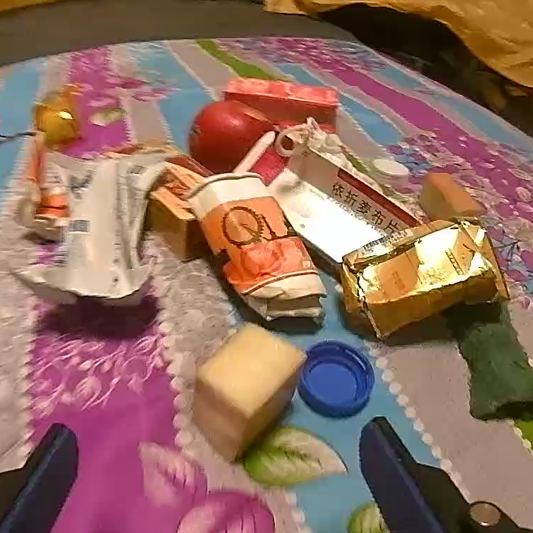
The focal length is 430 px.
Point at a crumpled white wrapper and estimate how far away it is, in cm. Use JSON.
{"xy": [104, 228], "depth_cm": 23.9}
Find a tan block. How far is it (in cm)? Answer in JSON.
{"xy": [249, 390], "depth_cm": 17.5}
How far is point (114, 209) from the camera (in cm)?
25.3
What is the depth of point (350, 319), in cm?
25.2
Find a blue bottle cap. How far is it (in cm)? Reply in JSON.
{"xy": [337, 379], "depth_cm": 22.4}
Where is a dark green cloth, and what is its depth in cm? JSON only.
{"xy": [499, 362], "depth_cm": 21.1}
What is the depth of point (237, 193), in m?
0.246
